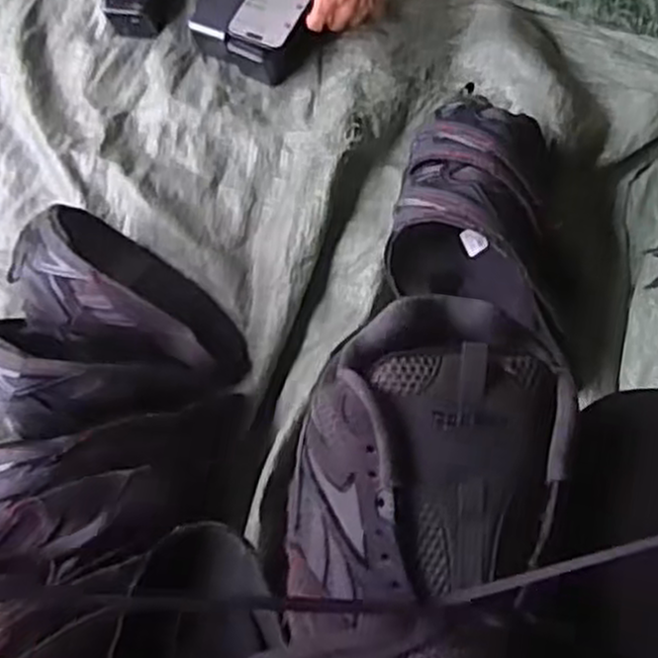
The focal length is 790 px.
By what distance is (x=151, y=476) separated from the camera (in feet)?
2.382

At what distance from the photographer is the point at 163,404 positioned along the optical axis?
31.19 inches

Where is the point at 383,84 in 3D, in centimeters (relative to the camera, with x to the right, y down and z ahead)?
(6.8, -27.7, 89.4)

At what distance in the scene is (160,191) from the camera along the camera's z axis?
0.913 meters

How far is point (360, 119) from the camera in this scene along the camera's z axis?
882mm

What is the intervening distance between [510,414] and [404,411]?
4.6cm

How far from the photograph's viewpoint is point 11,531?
0.709 m

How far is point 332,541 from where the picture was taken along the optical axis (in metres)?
0.363

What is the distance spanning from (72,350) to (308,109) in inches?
14.39

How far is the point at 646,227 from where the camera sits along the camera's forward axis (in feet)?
2.574

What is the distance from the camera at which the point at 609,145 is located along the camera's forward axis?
0.817 meters

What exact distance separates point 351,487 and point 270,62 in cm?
69.6

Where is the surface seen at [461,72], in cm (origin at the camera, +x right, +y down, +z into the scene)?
(16.1, -30.3, 91.3)

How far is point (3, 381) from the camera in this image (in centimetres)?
77.1

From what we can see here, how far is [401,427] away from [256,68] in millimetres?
716

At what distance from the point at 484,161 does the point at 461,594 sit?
47.6 centimetres

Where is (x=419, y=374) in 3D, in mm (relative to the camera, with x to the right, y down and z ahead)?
(42, 19, 345)

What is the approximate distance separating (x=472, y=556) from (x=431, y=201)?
451 millimetres
